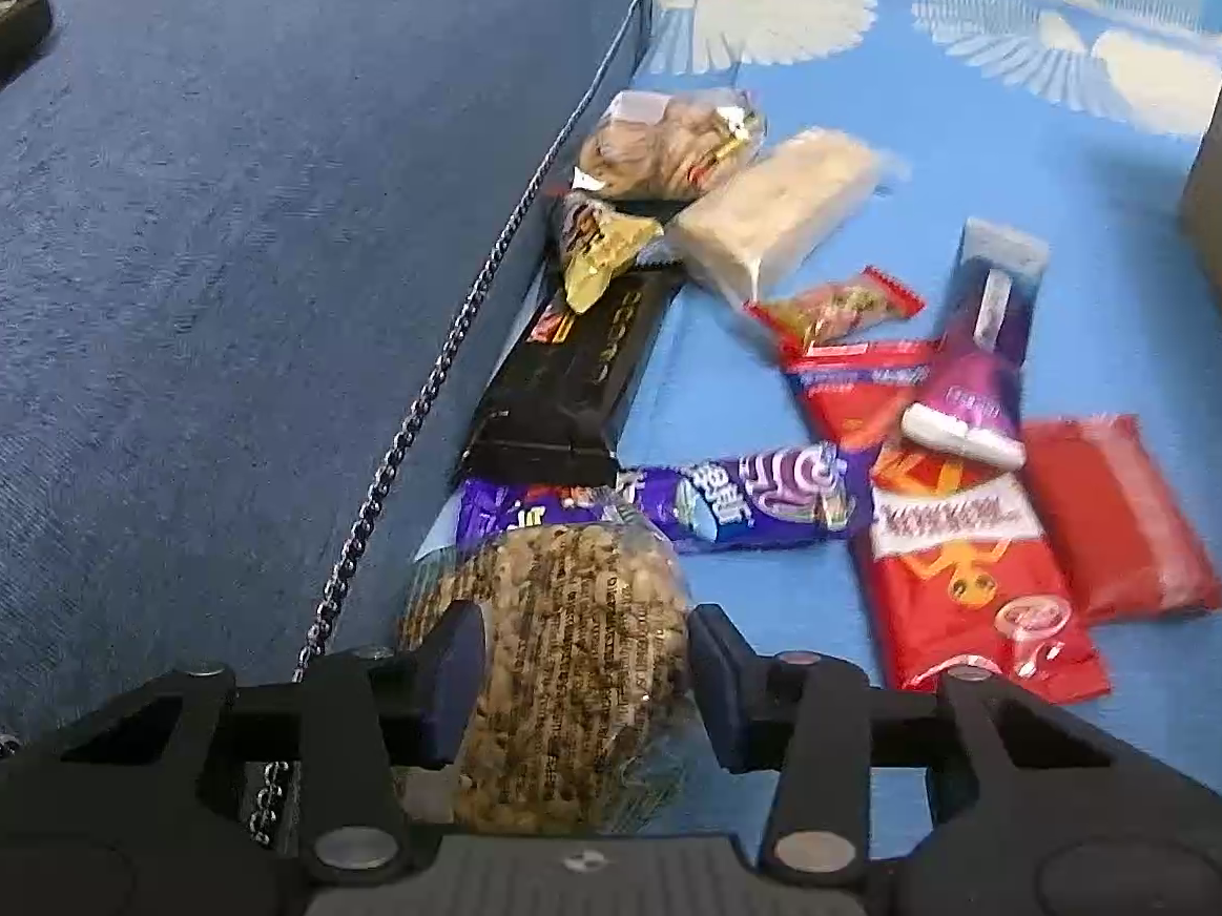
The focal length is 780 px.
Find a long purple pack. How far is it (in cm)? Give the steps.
Pixel: (789, 496)
Endpoints: (458, 531), (868, 487)
Span in the image = sqrt((868 - 458)^2 + (531 - 487)^2) = 412 px
Real span: about 11.5 cm
Distance from the camera = focal length * real span / span in the image = 780 * 11.5 / 412 = 21.8 cm
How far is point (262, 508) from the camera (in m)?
0.15
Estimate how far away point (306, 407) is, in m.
0.16
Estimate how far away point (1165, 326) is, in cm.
26.4
